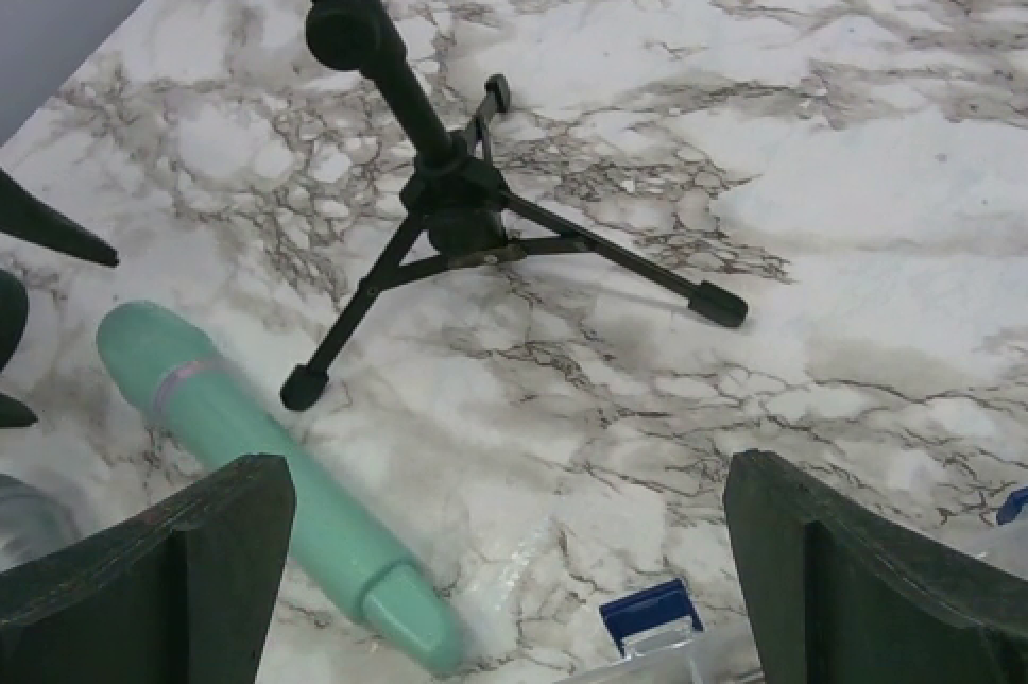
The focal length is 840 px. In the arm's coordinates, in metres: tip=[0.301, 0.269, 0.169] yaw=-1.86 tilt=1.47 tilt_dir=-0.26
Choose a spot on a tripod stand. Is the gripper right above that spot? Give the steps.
Tripod stand: pixel (457, 196)
Going straight down, the gripper lands at: (647, 654)
Error right in the picture ≈ -0.053 m
Error up in the picture ≈ 0.169 m
Picture right, in the arm's axes = (cos(yaw), sin(yaw)) = (cos(-1.86), sin(-1.86)) = (-0.285, -0.958)
Picture up, in the arm's axes = (-sin(yaw), cos(yaw)) = (0.958, -0.285)
Move = error right × picture right + error up × picture up = -0.053 × (-0.285, -0.958) + 0.169 × (0.958, -0.285) = (0.177, 0.003) m
Goal = tip + move = (0.301, 0.269) + (0.177, 0.003) = (0.478, 0.272) m
Length of the move = √(0.177² + 0.003²) = 0.177 m
Lined up (within 0.02 m)? 0.177 ≥ 0.02, so no
